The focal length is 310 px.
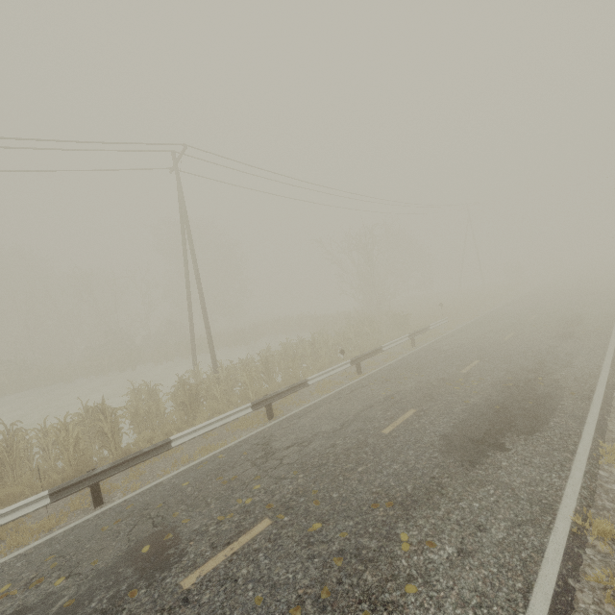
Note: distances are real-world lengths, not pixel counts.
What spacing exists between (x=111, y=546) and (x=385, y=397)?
7.72 meters

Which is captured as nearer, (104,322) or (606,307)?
(606,307)

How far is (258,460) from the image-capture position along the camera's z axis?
755 cm

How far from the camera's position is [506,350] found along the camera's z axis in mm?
12898

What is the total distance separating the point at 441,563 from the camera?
13.6 feet

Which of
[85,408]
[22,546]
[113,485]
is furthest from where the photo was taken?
[85,408]

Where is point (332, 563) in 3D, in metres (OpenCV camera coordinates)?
(0.35, 3.65, 4.38)

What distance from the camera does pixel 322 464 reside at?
6848 mm

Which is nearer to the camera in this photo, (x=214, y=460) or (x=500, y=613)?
(x=500, y=613)

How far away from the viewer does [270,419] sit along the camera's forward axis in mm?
10453

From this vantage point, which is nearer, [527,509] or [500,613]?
[500,613]

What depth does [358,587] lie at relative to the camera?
3.99 m

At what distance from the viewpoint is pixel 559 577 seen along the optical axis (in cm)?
381

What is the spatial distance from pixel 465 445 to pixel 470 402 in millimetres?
2325

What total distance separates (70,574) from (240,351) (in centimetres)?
2332

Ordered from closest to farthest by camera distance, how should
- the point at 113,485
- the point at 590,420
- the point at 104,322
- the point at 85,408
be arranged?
the point at 590,420, the point at 113,485, the point at 85,408, the point at 104,322

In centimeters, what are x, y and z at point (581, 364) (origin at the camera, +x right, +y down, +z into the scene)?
(912, 190, 1023)

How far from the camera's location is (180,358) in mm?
29641

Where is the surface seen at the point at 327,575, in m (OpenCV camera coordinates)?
(0.27, 3.68, 4.22)

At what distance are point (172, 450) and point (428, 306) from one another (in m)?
30.1

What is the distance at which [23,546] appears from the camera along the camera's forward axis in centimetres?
614

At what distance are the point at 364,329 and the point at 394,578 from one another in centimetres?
1605
